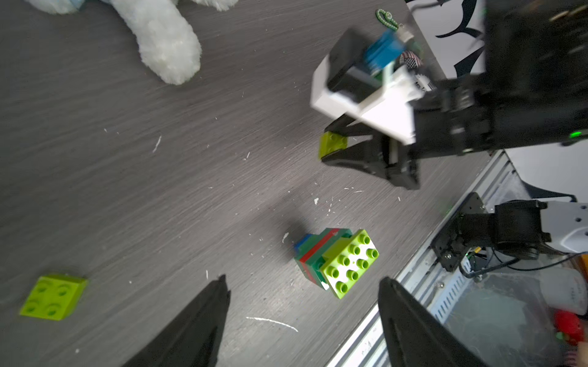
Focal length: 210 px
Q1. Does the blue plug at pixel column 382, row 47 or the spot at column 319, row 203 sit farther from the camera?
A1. spot at column 319, row 203

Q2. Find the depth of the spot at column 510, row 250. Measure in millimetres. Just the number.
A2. 350

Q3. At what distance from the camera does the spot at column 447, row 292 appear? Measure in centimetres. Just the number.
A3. 40.5

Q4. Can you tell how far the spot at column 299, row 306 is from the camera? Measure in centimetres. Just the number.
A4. 30.1

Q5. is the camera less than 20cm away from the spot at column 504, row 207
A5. no

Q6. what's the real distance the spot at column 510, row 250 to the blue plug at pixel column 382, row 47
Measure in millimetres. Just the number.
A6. 432

